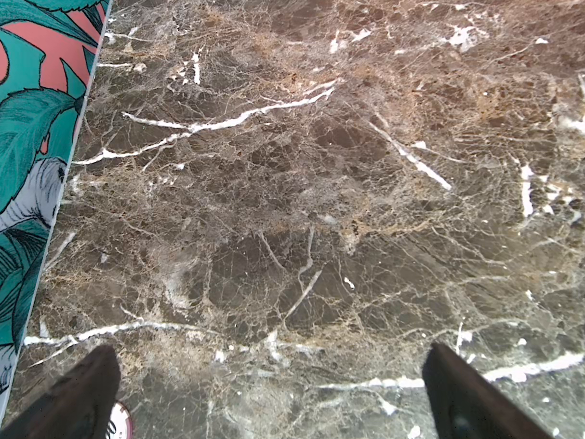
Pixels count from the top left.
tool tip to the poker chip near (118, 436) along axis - 7.5 centimetres.
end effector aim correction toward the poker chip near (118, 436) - Left by 11.5 centimetres, down by 18.8 centimetres.
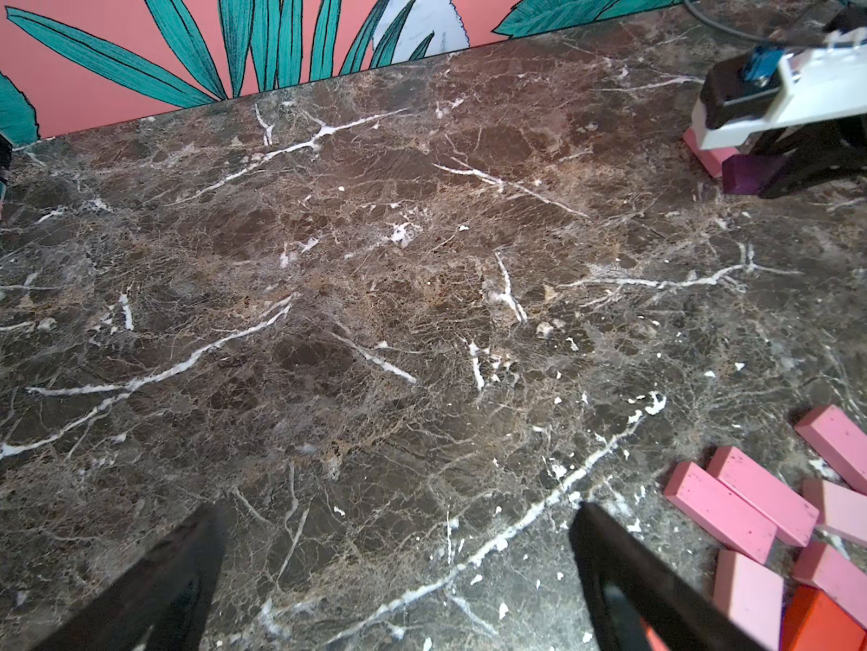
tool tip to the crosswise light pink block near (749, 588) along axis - 7.2 centimetres.
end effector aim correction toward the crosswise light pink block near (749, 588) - Right by 22.8 centimetres, down by 16.5 centimetres.
